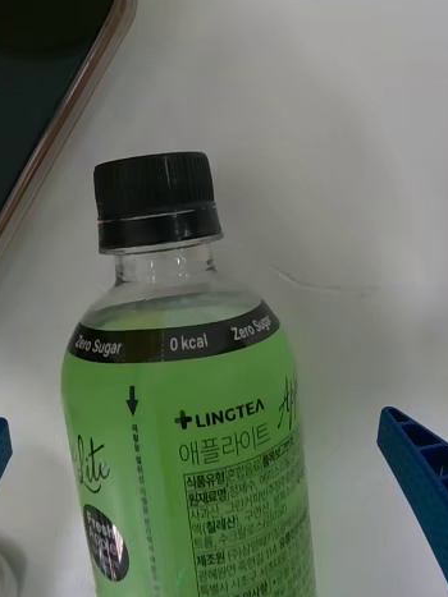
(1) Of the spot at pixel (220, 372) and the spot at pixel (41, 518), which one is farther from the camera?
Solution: The spot at pixel (41, 518).
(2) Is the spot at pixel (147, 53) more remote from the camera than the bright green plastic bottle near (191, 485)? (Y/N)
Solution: Y.
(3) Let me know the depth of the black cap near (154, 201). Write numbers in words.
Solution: Twelve centimetres.
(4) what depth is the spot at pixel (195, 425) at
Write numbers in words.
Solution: Eleven centimetres.
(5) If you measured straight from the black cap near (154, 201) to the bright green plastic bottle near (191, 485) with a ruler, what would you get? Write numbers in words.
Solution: Six centimetres.
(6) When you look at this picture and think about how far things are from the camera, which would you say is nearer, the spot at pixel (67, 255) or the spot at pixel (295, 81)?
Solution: The spot at pixel (295, 81).
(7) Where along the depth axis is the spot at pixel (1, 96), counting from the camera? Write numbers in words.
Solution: Twelve centimetres.
